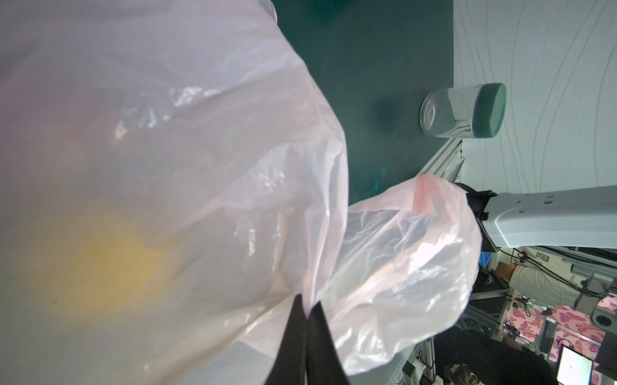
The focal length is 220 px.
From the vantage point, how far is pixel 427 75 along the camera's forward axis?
409 mm

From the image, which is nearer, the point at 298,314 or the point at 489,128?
the point at 298,314

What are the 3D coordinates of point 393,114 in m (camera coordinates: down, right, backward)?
(-0.115, 0.146, -0.362)

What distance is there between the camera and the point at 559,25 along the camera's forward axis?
377 millimetres

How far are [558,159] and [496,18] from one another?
0.312 m

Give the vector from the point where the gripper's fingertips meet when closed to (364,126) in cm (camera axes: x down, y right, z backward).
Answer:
(-13.5, 8.7, -22.5)

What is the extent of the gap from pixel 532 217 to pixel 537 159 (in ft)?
1.072

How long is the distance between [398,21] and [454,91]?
150 mm

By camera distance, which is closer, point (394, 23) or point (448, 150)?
point (394, 23)

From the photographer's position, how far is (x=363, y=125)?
0.317 meters

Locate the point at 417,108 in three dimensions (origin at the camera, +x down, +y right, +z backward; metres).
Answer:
(-0.140, 0.211, -0.408)

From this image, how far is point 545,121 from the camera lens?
45.1 centimetres

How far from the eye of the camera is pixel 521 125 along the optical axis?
1.584 feet

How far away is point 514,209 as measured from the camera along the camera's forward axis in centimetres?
30.5

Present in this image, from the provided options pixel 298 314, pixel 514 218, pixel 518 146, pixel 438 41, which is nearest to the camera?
pixel 298 314

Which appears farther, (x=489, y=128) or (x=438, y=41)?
(x=438, y=41)

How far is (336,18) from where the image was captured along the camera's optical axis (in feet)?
0.820

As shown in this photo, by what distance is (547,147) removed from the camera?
18.49 inches

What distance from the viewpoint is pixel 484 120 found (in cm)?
33.9

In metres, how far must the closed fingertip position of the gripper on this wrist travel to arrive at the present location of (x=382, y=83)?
0.328

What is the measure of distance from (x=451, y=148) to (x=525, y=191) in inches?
8.25

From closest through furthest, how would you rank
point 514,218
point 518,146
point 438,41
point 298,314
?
point 298,314 → point 514,218 → point 438,41 → point 518,146

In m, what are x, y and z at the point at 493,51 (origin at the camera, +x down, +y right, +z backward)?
(-0.266, 0.392, -0.451)

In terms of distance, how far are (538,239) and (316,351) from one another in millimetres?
385

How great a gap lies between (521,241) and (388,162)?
0.211 m

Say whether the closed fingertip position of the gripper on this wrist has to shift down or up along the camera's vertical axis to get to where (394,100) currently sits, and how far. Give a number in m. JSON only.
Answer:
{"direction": "up", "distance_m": 0.185}
